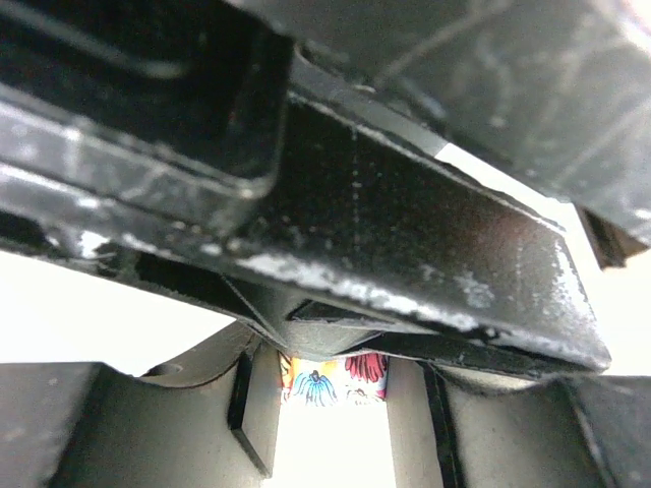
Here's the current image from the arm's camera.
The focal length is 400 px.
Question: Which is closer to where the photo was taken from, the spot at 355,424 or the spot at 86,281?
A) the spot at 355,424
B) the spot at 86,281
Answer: B) the spot at 86,281

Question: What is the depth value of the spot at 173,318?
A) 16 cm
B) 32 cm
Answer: A) 16 cm

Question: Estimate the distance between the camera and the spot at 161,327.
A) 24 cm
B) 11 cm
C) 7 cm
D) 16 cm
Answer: D) 16 cm

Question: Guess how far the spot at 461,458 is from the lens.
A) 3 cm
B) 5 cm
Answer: B) 5 cm

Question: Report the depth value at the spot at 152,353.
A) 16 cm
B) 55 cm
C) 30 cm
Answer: A) 16 cm

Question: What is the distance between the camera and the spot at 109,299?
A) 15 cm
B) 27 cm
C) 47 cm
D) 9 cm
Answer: A) 15 cm

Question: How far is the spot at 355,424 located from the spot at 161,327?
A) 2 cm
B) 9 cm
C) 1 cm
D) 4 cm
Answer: B) 9 cm

